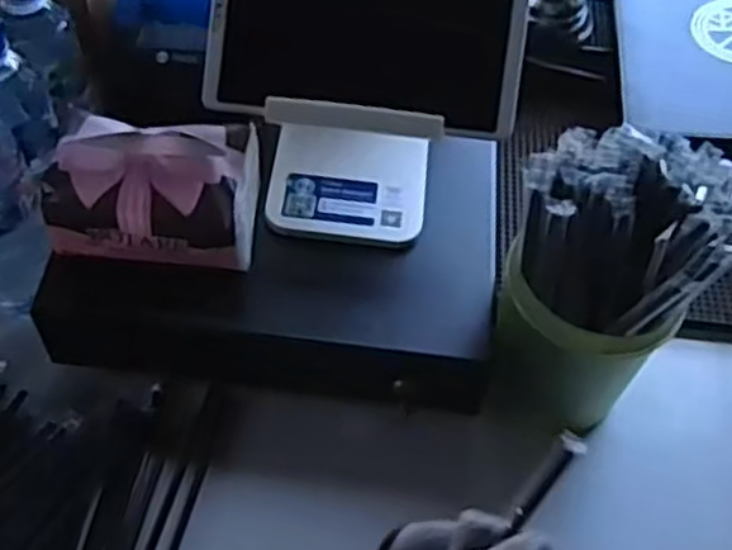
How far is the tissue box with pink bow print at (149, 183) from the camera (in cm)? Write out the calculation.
Edge pixels: (41, 192), (259, 192)
Actual span ≈ 15.5 cm
Apparent span = 259 − 41 = 218 px
Focal length ≈ 850 px
Distance = focal length × actual span / apparent span = 850 × 15.5 / 218 = 60.4 cm
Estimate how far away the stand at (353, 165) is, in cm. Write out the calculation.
Edge pixels: (265, 118), (442, 120)
Actual span ≈ 13.0 cm
Apparent span = √((442 − 265)² + (120 − 118)²) = 177 px
Distance = focal length × actual span / apparent span = 850 × 13.0 / 177 = 62.4 cm
